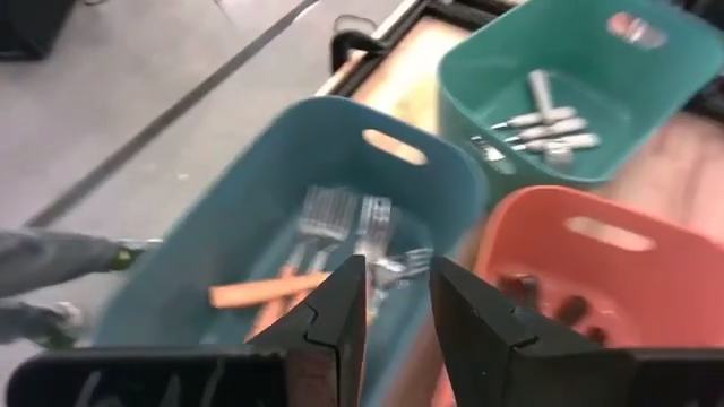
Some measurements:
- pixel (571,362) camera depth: 4.5 cm.
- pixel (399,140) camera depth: 31.9 cm.
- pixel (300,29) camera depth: 187.9 cm.
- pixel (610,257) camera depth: 30.8 cm.
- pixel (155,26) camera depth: 191.1 cm.
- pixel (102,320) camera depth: 22.8 cm.
